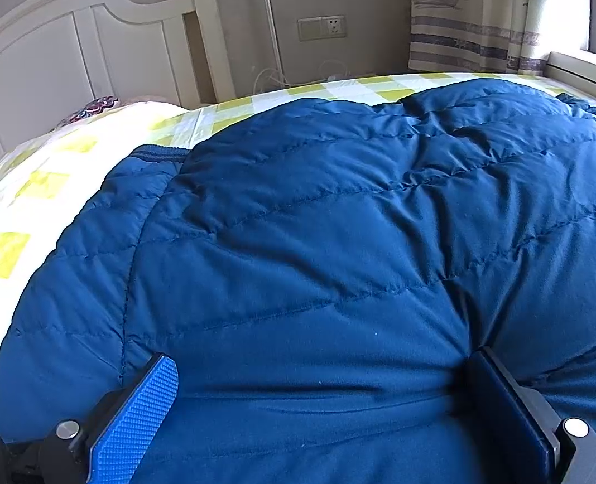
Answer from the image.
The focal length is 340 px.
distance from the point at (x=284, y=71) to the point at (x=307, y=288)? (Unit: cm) 118 centimeters
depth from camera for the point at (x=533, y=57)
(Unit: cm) 52 centimeters
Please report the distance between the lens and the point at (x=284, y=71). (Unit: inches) 44 inches
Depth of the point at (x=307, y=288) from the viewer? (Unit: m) 0.12 meters
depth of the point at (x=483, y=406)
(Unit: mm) 89 millimeters
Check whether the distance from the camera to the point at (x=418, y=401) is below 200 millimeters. yep
